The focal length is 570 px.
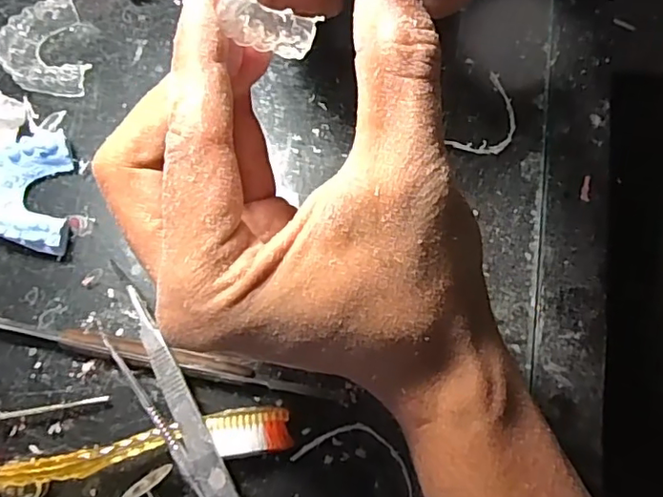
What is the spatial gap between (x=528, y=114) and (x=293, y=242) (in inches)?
7.58

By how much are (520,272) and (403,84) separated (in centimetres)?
16.4

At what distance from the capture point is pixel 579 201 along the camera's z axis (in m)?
0.278

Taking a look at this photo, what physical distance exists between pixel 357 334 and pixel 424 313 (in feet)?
0.062

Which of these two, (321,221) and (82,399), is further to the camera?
(82,399)

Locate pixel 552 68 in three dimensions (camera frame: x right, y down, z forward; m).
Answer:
(0.121, -0.098, 0.293)

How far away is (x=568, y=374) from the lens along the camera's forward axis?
0.858 ft

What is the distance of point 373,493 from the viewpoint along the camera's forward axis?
251 mm

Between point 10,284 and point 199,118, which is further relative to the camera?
point 10,284

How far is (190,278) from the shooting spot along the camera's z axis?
5.68 inches

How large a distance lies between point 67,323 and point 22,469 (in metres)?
0.060

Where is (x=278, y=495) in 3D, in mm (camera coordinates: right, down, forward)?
(-22, 103, 252)

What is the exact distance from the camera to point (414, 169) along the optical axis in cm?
13.7

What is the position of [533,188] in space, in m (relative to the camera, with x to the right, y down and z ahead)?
(0.103, -0.031, 0.280)

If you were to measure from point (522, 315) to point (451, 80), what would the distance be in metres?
0.126

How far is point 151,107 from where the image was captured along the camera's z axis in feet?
0.529

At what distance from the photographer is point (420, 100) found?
13.3 cm

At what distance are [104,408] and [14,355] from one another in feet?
0.160

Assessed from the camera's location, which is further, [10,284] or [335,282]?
[10,284]

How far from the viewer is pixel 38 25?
29.5cm

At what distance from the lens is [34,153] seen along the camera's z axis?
274 mm
